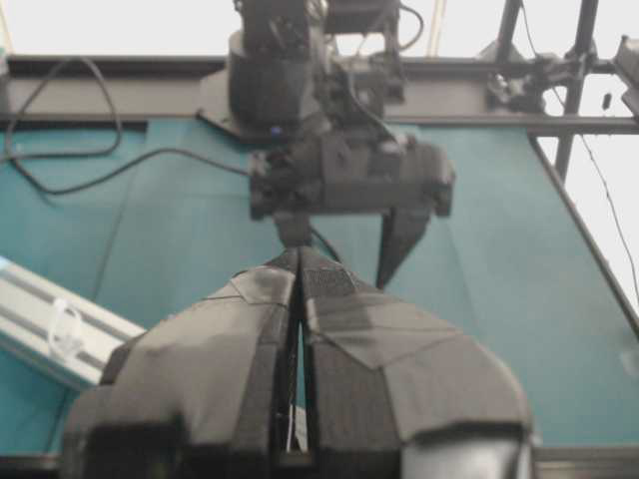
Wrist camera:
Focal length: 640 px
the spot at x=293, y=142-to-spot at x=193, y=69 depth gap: 5.4 inches
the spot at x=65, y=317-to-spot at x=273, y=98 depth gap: 9.9 inches
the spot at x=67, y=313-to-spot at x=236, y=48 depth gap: 9.5 inches
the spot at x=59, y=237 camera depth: 24.3 inches
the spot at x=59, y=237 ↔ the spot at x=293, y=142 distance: 10.9 inches
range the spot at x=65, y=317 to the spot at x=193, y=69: 19.3 inches
